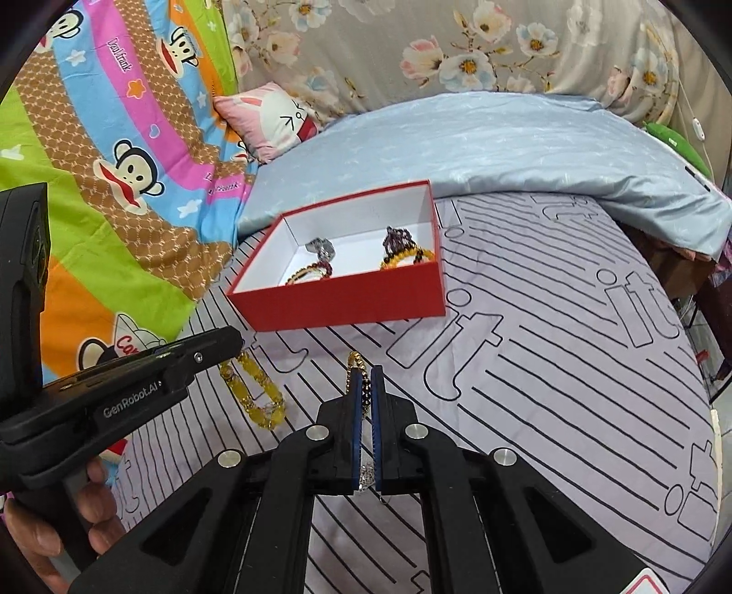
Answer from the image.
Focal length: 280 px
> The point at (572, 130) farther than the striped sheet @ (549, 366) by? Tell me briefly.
Roughly 11.4 inches.
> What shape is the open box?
The open box is rectangular.
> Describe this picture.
A hand-held black gripper reaches over a bed with a patterned sheet, where beaded jewellery lies in and near an open red and white box, with colourful and floral fabrics behind.
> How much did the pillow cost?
Can't tell from the photo.
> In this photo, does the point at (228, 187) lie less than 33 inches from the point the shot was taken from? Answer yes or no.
Yes.
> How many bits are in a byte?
Eight bits.
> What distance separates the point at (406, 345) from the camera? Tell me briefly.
Maybe 10.1 inches.
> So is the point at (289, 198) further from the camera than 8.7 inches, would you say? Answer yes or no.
Yes.
